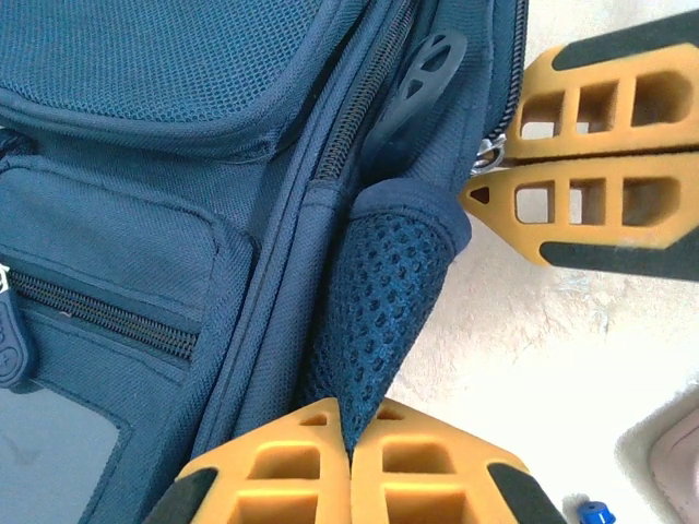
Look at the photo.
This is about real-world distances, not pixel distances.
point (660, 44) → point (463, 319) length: 13 centimetres
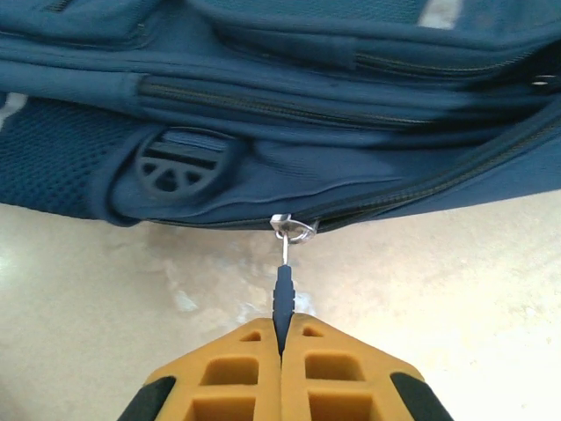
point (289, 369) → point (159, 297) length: 12 centimetres
